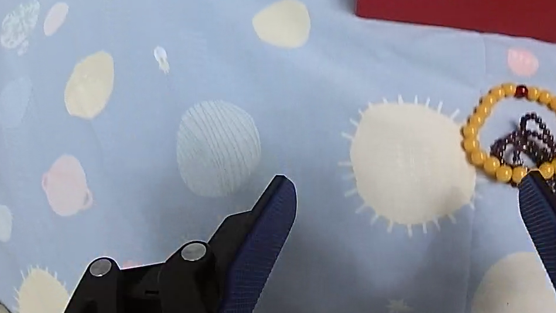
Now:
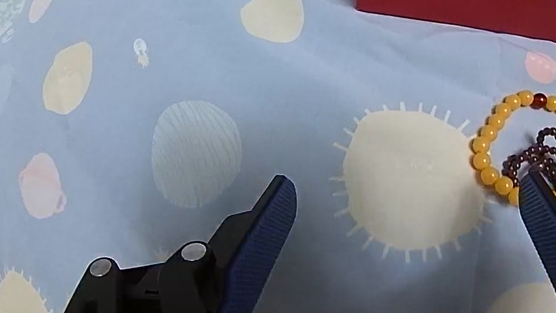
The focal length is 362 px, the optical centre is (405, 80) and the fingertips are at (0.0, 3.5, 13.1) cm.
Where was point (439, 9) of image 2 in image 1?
[429, 13]
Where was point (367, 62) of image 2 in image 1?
[368, 63]
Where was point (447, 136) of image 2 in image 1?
[440, 124]
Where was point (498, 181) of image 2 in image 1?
[486, 161]
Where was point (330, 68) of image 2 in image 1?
[336, 68]
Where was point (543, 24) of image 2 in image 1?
[524, 24]
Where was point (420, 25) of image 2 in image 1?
[413, 28]
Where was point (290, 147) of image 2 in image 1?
[303, 139]
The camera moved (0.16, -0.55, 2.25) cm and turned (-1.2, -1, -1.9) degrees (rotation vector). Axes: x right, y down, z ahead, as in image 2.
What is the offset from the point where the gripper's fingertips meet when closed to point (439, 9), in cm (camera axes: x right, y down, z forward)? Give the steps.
In image 1: (429, 13)
Lens distortion: small
Without the rotation = (429, 13) rotated by (1.2, 1, 1.9) degrees = (438, 6)
Disparity in y = 6 - 9 = -3 px, too small to triangulate
Depth by eye ≈ 17.3 cm
Right of the camera = (x - centre x) * depth / focal length = (439 - 405) * 17.3 / 362 = 1.6 cm
Down from the camera = (y - centre y) * depth / focal length = (9 - 80) * 17.3 / 362 = -3.4 cm
From the fingertips = (right, down, depth) - fingertips = (1.6, -3.4, 17.3) - (0.0, 3.5, 13.1) = (1.6, -6.9, 4.2) cm
Between the fingers? no
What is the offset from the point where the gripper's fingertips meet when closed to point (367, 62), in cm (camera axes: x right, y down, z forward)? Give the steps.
In image 1: (368, 63)
Lens distortion: small
Without the rotation = (368, 63) rotated by (1.2, 1, 1.9) degrees = (375, 54)
Disparity in x = 375 - 367 = 8 px, too small to triangulate
Depth by eye ≈ 16.6 cm
Right of the camera = (x - centre x) * depth / focal length = (367 - 405) * 16.6 / 362 = -1.7 cm
Down from the camera = (y - centre y) * depth / focal length = (62 - 80) * 16.6 / 362 = -0.8 cm
From the fingertips = (right, down, depth) - fingertips = (-1.7, -0.8, 16.6) - (0.0, 3.5, 13.1) = (-1.7, -4.3, 3.5) cm
Between the fingers? no
